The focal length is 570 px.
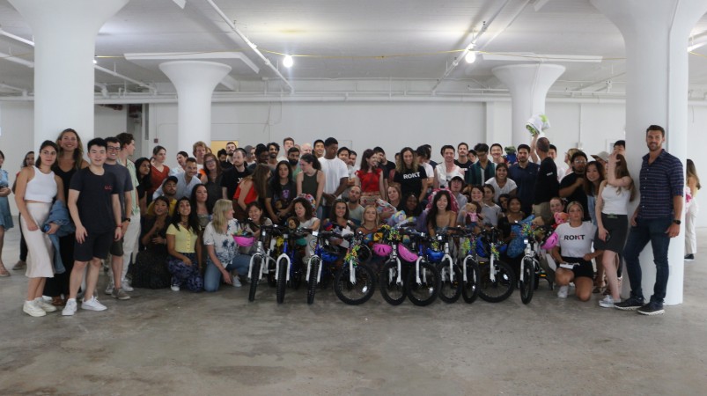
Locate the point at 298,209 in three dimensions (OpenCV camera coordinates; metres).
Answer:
(-0.62, 0.12, 6.42)

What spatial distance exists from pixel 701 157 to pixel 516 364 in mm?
14916

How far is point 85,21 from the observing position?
6227 mm

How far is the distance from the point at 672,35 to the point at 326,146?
4108mm

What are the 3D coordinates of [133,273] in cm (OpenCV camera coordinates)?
(-253, 86, 653)

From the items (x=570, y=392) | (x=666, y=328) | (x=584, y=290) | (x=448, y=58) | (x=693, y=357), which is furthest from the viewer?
(x=448, y=58)

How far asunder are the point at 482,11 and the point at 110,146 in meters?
5.73

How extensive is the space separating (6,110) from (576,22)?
15739 millimetres

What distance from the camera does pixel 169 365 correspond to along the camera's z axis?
154 inches

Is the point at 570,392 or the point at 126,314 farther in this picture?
the point at 126,314

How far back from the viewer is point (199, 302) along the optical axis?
588 cm

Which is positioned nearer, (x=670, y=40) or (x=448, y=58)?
(x=670, y=40)

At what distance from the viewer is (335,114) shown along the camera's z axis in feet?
50.8

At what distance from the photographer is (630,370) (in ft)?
12.8

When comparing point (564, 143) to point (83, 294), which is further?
point (564, 143)

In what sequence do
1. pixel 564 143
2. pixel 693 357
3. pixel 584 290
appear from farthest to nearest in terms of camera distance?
1. pixel 564 143
2. pixel 584 290
3. pixel 693 357

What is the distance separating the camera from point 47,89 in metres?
5.98

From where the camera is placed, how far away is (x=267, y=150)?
7.91m

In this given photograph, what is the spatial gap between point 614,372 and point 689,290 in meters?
3.54

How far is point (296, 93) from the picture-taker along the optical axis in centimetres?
1514

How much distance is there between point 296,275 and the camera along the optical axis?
20.9ft

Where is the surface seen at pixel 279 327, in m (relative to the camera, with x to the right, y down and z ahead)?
(-0.64, 1.12, 4.93)

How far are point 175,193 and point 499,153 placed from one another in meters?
5.16
